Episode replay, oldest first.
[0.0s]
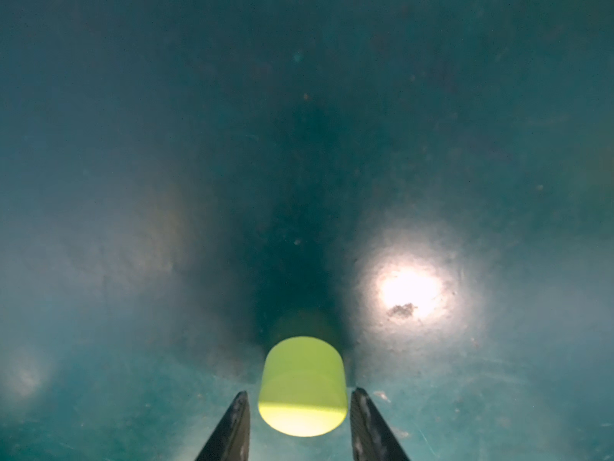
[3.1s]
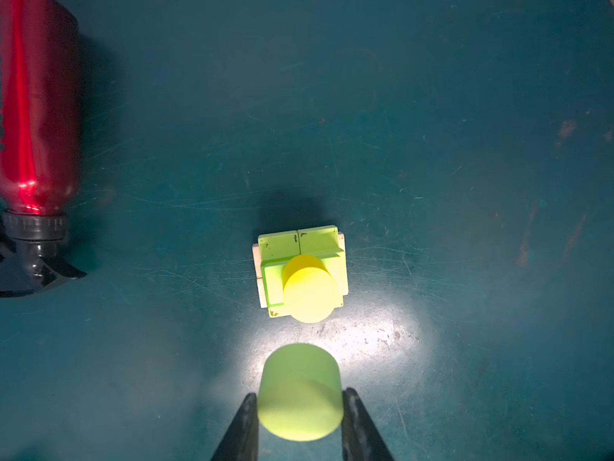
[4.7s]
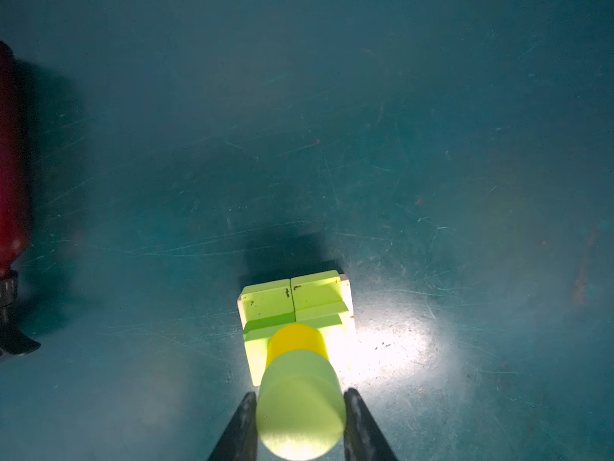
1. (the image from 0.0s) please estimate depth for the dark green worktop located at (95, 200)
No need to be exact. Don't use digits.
three inches
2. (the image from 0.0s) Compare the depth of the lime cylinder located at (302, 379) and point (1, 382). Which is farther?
point (1, 382)
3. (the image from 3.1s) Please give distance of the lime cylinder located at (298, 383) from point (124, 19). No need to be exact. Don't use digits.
ten inches
